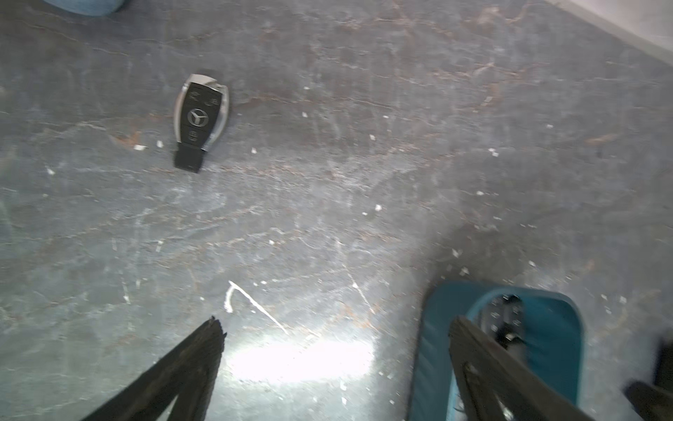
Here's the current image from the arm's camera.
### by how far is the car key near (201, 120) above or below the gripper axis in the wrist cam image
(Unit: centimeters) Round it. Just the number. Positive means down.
-6

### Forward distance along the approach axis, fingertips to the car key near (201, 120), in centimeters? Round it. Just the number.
14

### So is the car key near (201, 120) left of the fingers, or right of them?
left

